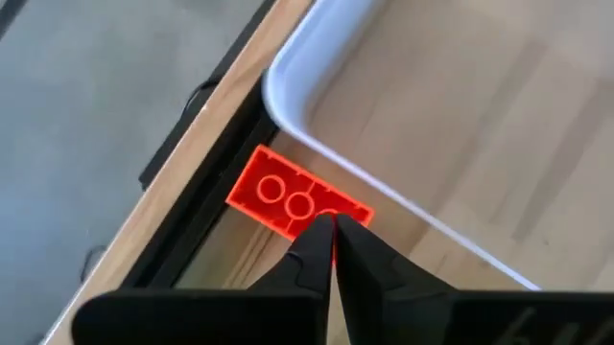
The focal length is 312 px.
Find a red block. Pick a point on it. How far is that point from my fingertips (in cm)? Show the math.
Where the fingertips would meet: at (338, 230), depth: about 11.0 cm
Red block: at (295, 200), depth: about 14.3 cm
Forward = object depth - fingertip depth = 14.3 - 11.0 = 3.3 cm
Right of the fingertips: about -1.7 cm
Down from the fingertips: about -0.8 cm
Distance = sqrt(forward^2 + right^2 + down^2) = sqrt(3.3^2 + (-1.7)^2 + (-0.8)^2) = 3.8 cm
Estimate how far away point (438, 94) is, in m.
0.160
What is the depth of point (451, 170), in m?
0.158
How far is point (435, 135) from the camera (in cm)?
16.0
